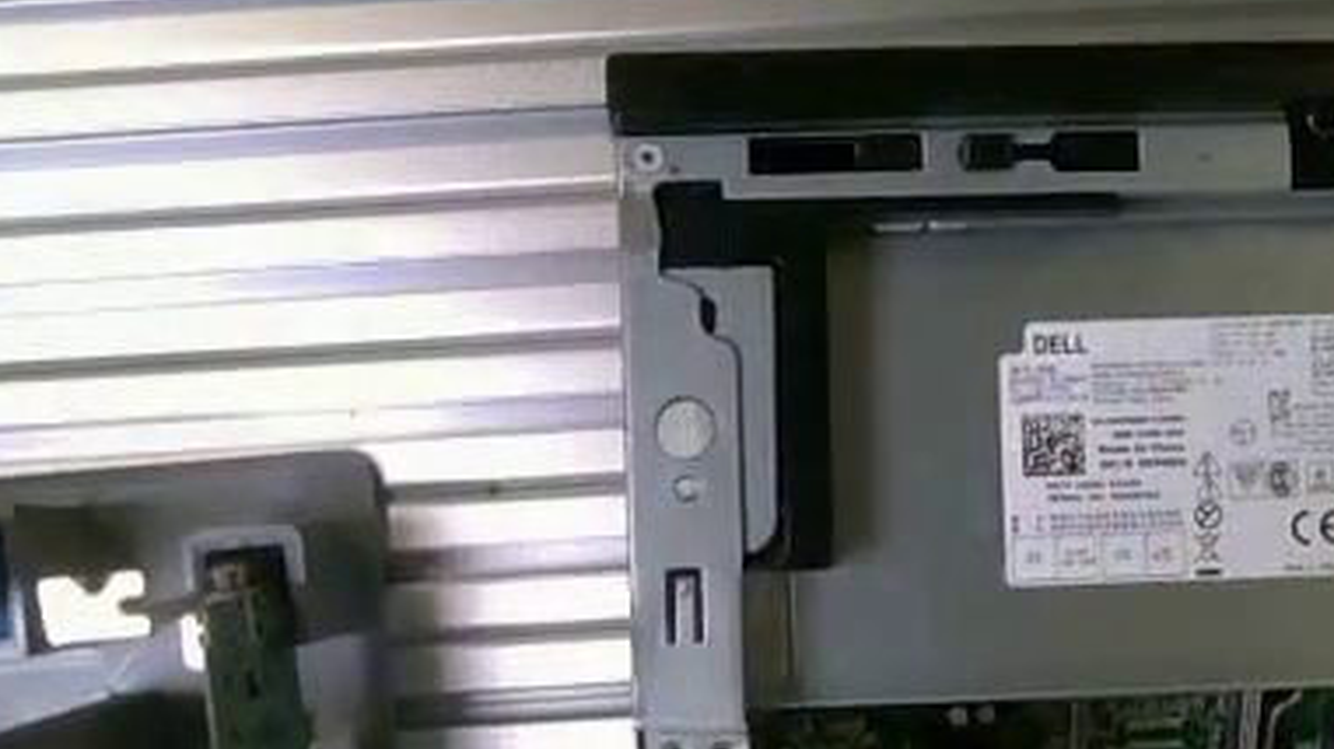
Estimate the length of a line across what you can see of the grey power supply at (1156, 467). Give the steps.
Real span ≈ 7.6 cm
Edge pixels: (1145, 214), (1167, 686)
Span in the image = √((1167 - 1145)² + (686 - 214)²) = 473 px
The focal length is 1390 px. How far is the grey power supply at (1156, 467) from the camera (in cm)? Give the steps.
Depth = focal length · real span / span in the image = 1390 · 7.6 / 473 = 22.3 cm
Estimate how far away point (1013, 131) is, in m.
0.212
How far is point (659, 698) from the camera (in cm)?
20.7
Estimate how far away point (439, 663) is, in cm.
37.8
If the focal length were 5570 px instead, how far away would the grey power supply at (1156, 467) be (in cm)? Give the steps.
Depth = focal length · real span / span in the image = 5570 · 7.6 / 473 = 89.5 cm
